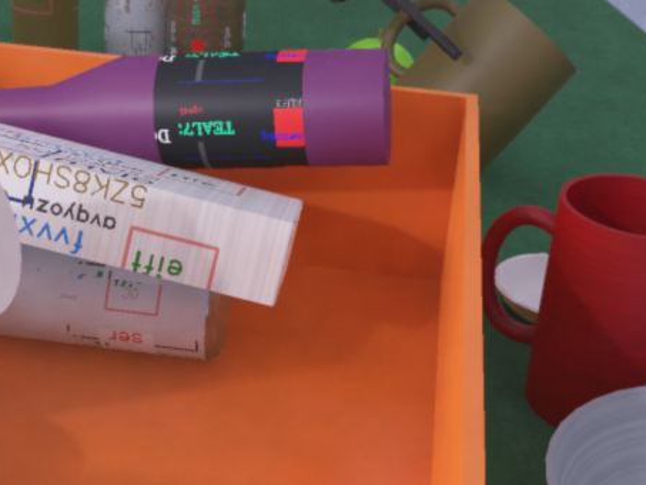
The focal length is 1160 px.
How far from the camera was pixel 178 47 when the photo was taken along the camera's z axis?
0.954 meters

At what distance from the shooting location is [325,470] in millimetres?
526

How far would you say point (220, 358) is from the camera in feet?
1.978

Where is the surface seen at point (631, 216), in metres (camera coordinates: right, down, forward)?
(0.157, -0.013, 0.589)

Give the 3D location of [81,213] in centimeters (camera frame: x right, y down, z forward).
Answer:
(-10.6, -1.3, 51.1)

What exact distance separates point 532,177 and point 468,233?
1.282 ft

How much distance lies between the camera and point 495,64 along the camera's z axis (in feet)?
2.528

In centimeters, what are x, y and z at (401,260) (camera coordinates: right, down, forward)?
(4.7, 1.1, 69.5)

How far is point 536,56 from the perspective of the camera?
770mm

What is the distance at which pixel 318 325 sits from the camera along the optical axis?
640 mm

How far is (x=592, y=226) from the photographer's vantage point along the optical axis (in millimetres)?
526

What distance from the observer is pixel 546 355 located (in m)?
0.569

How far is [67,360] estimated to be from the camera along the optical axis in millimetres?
591

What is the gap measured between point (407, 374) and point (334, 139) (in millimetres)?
129
